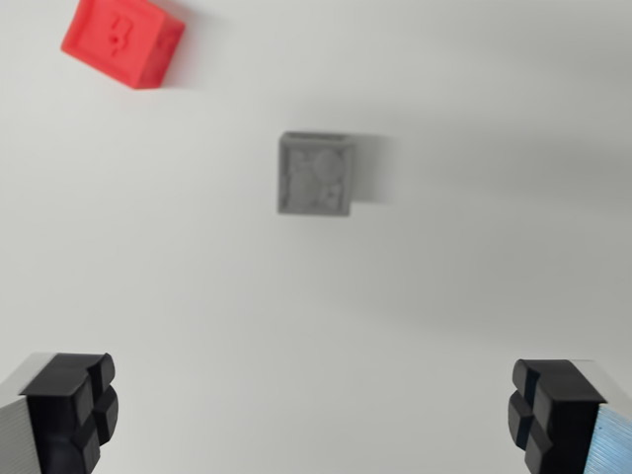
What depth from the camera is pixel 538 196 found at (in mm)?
413

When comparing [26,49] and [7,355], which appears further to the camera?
[7,355]

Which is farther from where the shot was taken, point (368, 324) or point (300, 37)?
point (368, 324)

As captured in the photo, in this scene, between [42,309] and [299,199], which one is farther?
[42,309]

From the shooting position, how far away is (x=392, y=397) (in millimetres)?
463

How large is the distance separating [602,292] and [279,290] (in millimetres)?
279

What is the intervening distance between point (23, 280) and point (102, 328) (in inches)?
2.99

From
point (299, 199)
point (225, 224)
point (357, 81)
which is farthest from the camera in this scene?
point (225, 224)

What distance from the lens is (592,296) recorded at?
43.6 centimetres

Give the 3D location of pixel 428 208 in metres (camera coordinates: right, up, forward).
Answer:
(0.087, 0.025, 0.416)

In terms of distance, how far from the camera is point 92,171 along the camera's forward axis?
1.329 ft

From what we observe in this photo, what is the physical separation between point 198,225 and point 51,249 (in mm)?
125

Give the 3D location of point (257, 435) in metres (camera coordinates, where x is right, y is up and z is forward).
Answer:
(-0.062, -0.186, 0.473)

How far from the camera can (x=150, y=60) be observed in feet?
1.125

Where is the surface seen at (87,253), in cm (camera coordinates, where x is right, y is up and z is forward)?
(-19.9, -1.3, 42.3)

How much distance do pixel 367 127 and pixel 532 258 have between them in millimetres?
179

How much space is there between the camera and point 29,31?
37.7cm

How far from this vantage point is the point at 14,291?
17.03 inches

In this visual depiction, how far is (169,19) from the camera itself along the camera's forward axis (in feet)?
1.113

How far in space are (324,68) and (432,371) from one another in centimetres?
27.9

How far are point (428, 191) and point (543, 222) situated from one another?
10.1 centimetres

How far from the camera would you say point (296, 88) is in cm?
38.9

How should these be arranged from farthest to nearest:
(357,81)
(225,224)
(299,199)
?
(225,224)
(357,81)
(299,199)
